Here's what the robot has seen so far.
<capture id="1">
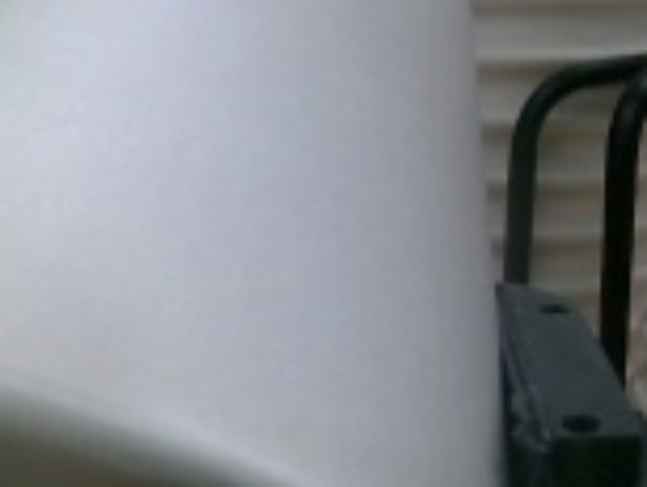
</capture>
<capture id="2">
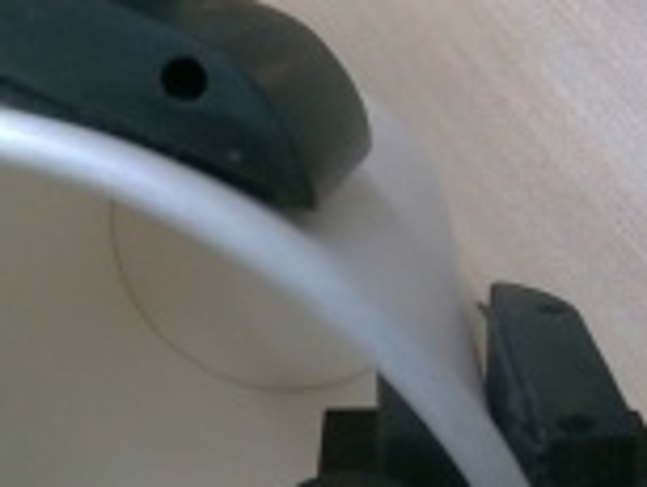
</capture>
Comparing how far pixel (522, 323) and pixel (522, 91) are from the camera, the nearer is pixel (522, 323).
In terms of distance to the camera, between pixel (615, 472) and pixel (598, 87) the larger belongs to pixel (598, 87).
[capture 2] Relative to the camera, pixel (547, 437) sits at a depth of 0.08 m.
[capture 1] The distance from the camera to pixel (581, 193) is 0.22 m.
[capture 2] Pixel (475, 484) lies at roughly 0.07 m from the camera.
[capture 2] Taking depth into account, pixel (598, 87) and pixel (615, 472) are 0.12 m apart.
